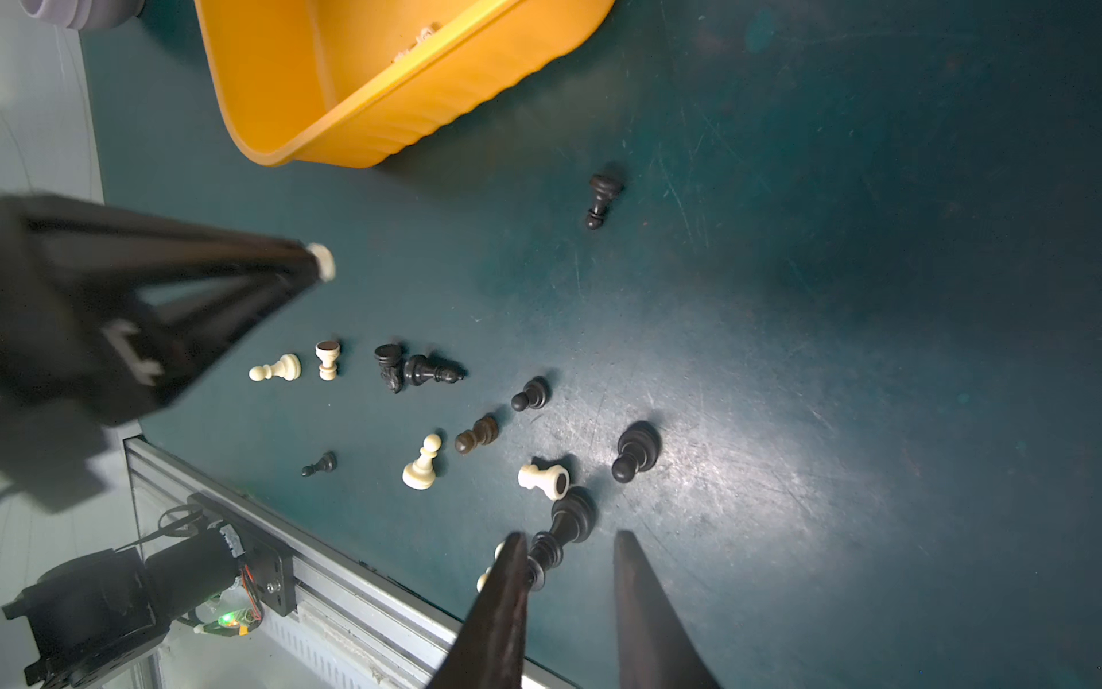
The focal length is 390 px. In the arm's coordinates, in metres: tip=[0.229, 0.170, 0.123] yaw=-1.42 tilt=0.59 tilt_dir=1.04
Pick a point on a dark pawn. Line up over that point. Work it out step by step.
Dark pawn: at (640, 443)
Going straight down, the gripper lands at: (666, 422)
Offset right in the image ~ -0.011 m
Offset up in the image ~ -0.010 m
Image right, in the arm's axes = (cos(yaw), sin(yaw)) = (cos(-1.42), sin(-1.42)) = (0.150, -0.989)
Image up, in the arm's axes = (-sin(yaw), cos(yaw)) = (0.989, 0.150)
Move = offset right * image right + offset up * image up = -0.011 * (0.150, -0.989) + (-0.010) * (0.989, 0.150) = (-0.012, 0.009) m
Target = tip + move = (0.229, 0.170) + (-0.012, 0.009) = (0.217, 0.179) m
Length of the move = sqrt((-0.012)**2 + 0.009**2) = 0.015 m
Lined up before moving (within 0.02 m)? 0.015 < 0.02, so yes
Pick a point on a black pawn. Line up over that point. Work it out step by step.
Black pawn: at (534, 398)
Going straight down, the gripper lands at: (666, 422)
Offset right in the image ~ -0.073 m
Offset up in the image ~ 0.005 m
Image right, in the arm's axes = (cos(yaw), sin(yaw)) = (cos(-1.42), sin(-1.42)) = (0.150, -0.989)
Image up, in the arm's axes = (-sin(yaw), cos(yaw)) = (0.989, 0.150)
Move = offset right * image right + offset up * image up = -0.073 * (0.150, -0.989) + 0.005 * (0.989, 0.150) = (-0.006, 0.073) m
Target = tip + move = (0.229, 0.170) + (-0.006, 0.073) = (0.223, 0.243) m
Length of the move = sqrt((-0.006)**2 + 0.073**2) = 0.073 m
Lined up before moving (within 0.02 m)? 0.073 >= 0.02, so no
